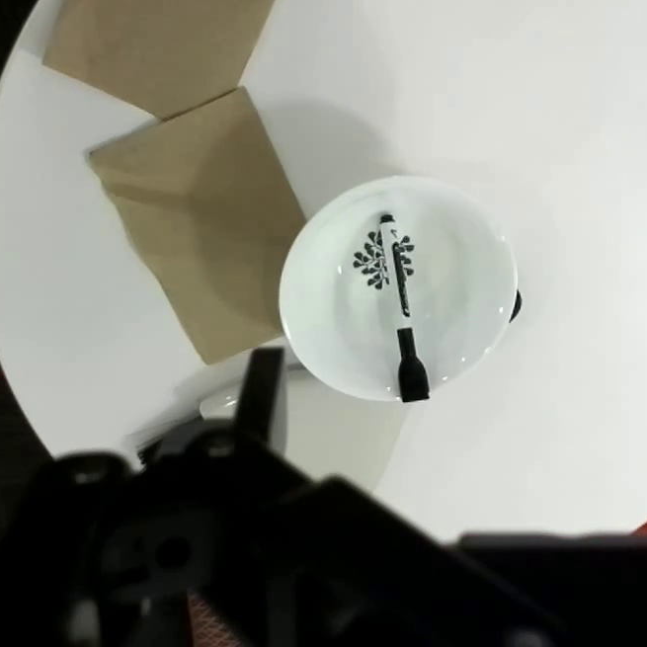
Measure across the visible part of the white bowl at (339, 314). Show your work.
Actual span ~ 14.1 cm
Edges: (296, 356), (492, 222)
Span in the image = sqrt((492 - 296)**2 + (356 - 222)**2) = 237 px
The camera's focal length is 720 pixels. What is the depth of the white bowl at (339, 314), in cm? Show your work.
Distance = focal length * actual span / span in the image = 720 * 14.1 / 237 = 42.8 cm
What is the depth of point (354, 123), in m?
0.45
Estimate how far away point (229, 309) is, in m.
0.49
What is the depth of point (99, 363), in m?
0.50
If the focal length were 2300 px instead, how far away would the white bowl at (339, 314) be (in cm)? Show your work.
Distance = focal length * actual span / span in the image = 2300 * 14.1 / 237 = 136.8 cm
